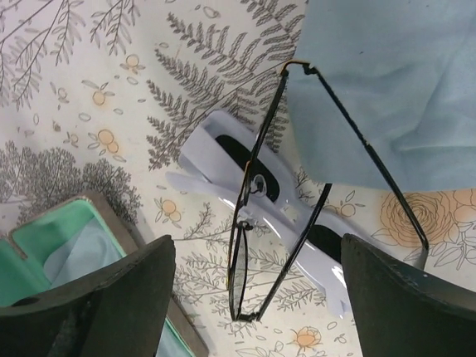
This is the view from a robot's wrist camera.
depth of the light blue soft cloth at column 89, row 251 about 0.22 meters
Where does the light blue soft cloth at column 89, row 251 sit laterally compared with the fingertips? 0.12 meters to the left
